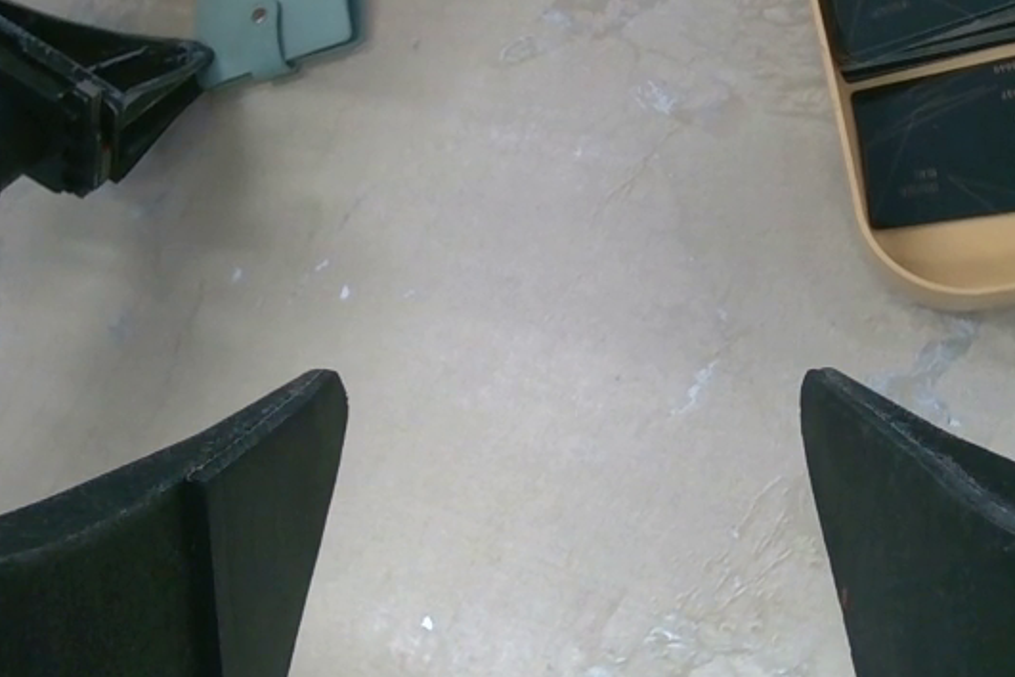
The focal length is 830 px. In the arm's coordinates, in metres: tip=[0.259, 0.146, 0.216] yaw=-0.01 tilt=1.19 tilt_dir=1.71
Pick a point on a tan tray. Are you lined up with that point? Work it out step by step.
Tan tray: at (1006, 259)
Going straight down, the gripper lands at: (750, 466)
Gap right in the image ≈ 0.103 m
Gap up in the image ≈ 0.075 m
Image right, in the arm's axes = (cos(yaw), sin(yaw)) = (cos(-0.01), sin(-0.01)) = (1.000, -0.010)
Image up, in the arm's axes = (-sin(yaw), cos(yaw)) = (0.010, 1.000)
Move = gap right * image right + gap up * image up = 0.103 * (1.000, -0.010) + 0.075 * (0.010, 1.000) = (0.104, 0.074) m
Target = tip + move = (0.259, 0.146) + (0.104, 0.074) = (0.363, 0.220) m
Distance to move = sqrt(0.104^2 + 0.074^2) = 0.128 m
Lined up (within 0.02 m)? 0.128 >= 0.02, so no
